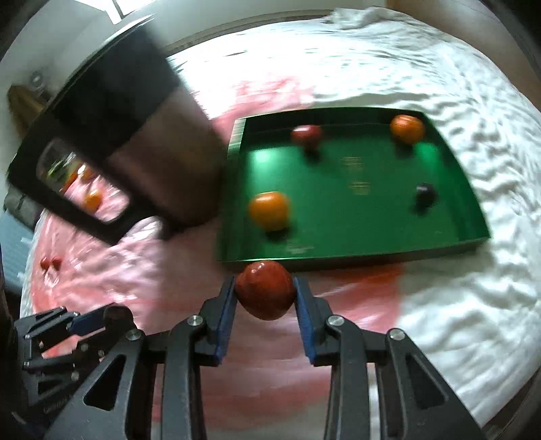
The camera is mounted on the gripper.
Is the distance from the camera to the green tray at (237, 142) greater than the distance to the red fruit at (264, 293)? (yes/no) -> yes
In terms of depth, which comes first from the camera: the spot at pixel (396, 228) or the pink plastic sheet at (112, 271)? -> the spot at pixel (396, 228)
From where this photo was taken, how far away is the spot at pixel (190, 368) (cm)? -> 5.4 cm
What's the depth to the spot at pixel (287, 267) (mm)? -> 182 mm
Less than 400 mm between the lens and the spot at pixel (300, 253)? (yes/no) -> yes
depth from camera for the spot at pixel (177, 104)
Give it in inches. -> 5.7 in
